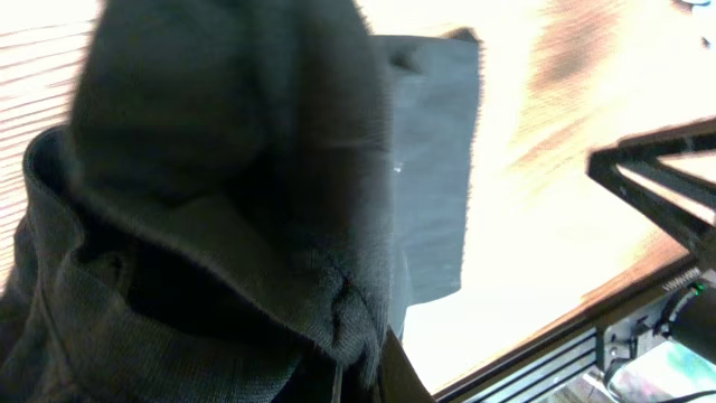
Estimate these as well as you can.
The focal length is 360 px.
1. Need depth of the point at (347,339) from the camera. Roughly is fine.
0.07 metres.
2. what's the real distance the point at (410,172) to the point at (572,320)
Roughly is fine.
0.26 metres.
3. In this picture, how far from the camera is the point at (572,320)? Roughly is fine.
0.35 metres.
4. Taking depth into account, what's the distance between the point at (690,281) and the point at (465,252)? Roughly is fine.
0.25 metres.
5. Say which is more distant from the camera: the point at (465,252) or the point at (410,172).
The point at (465,252).
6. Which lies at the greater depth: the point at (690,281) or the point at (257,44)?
The point at (690,281).
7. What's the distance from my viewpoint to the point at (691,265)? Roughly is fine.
0.36 metres.
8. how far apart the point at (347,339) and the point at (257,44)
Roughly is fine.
0.14 metres.
